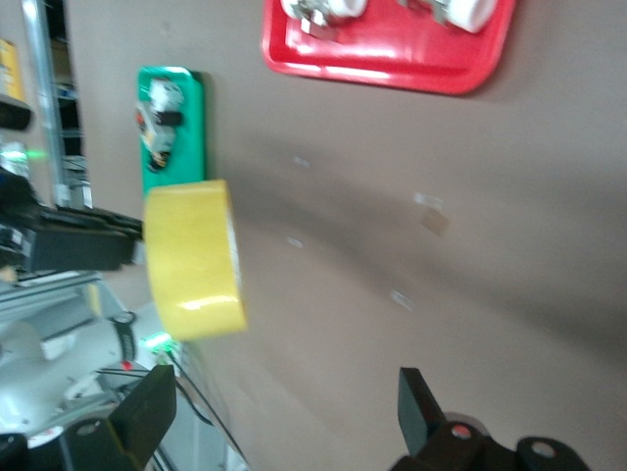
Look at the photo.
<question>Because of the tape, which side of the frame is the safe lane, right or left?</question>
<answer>right</answer>
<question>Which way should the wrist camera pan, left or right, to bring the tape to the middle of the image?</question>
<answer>left</answer>
